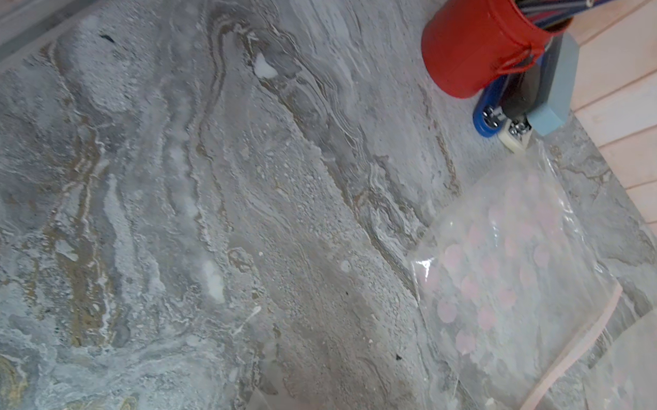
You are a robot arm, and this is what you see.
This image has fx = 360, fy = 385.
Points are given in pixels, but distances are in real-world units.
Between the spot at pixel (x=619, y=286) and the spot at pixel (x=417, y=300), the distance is 332 mm.
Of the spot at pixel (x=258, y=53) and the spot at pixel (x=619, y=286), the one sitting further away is the spot at pixel (x=619, y=286).
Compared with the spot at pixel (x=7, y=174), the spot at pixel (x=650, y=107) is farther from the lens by 150 mm.
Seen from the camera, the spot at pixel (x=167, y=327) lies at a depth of 273 mm.
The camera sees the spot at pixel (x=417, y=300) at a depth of 341 mm.
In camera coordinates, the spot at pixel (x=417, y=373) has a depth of 326 mm.
